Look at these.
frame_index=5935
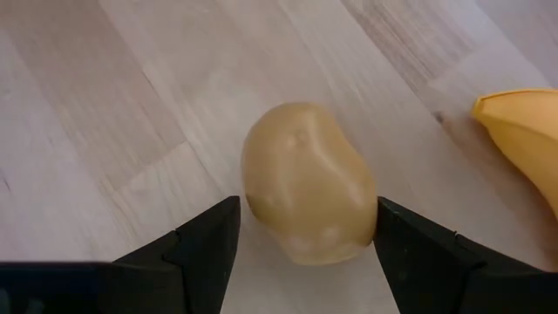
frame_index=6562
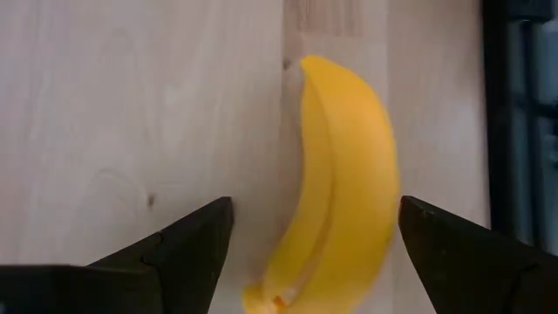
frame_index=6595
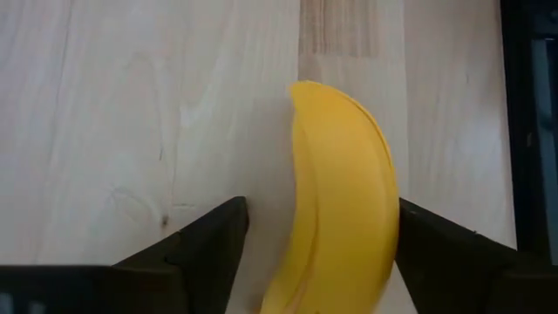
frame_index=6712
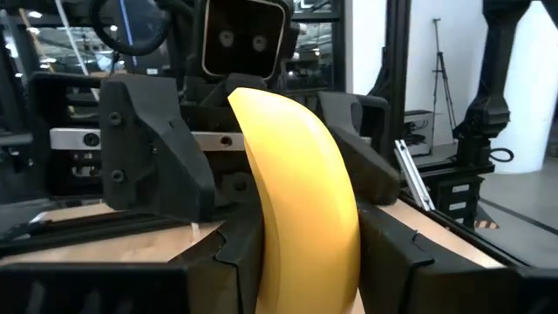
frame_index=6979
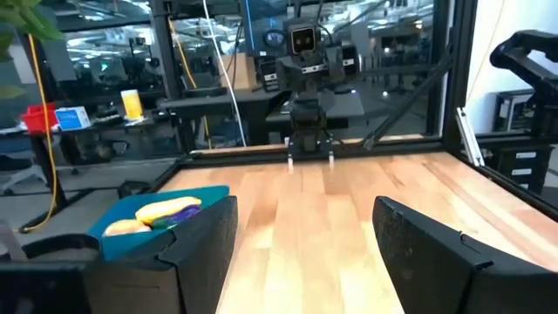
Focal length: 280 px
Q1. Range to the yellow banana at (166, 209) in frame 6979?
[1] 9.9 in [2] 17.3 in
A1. [2] 17.3 in

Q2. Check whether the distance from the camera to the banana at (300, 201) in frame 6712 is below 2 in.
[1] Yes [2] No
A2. [2] No

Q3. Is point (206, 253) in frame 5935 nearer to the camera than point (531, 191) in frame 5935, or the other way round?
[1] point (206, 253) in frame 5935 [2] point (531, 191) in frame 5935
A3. [1] point (206, 253) in frame 5935

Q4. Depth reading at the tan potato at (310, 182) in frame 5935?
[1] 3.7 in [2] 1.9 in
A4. [1] 3.7 in

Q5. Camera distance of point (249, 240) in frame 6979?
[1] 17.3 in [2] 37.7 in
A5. [1] 17.3 in

